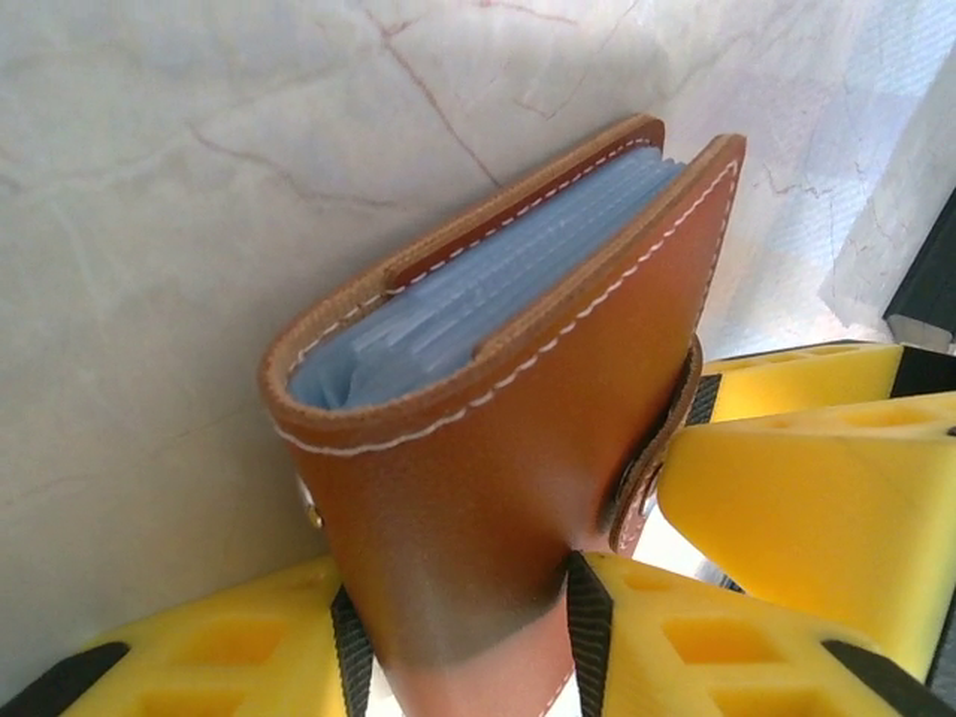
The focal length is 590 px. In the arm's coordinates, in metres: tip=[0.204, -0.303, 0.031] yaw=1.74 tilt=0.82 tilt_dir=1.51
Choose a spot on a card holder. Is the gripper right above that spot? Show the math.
Card holder: pixel (463, 477)
Going straight down, the gripper lands at: (474, 582)
Gap right in the picture ≈ -0.011 m
Gap up in the picture ≈ 0.039 m
Picture right, in the arm's axes = (cos(yaw), sin(yaw)) = (cos(1.74), sin(1.74)) = (-0.168, 0.986)
Picture up, in the arm's axes = (-sin(yaw), cos(yaw)) = (-0.986, -0.168)
Move = gap right × picture right + gap up × picture up = -0.011 × (-0.168, 0.986) + 0.039 × (-0.986, -0.168) = (-0.037, -0.017) m
Target = tip + move = (0.204, -0.303) + (-0.037, -0.017) = (0.167, -0.320) m
Length of the move = √((-0.037)² + (-0.017)²) = 0.041 m
Lined up (within 0.02 m)? 0.041 ≥ 0.02, so no
